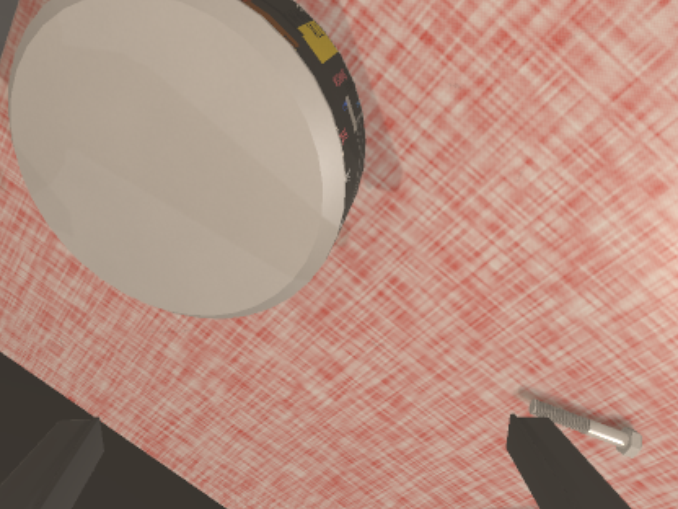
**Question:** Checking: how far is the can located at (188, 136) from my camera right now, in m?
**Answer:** 0.109 meters

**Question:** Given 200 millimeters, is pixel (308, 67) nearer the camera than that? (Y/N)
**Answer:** Y

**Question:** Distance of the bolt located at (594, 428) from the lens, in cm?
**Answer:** 16.3 centimeters

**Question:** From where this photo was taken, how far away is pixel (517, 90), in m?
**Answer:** 0.124 meters

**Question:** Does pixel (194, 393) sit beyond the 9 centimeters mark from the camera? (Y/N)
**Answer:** Y

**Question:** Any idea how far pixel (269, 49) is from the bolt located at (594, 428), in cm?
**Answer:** 14.6 centimeters

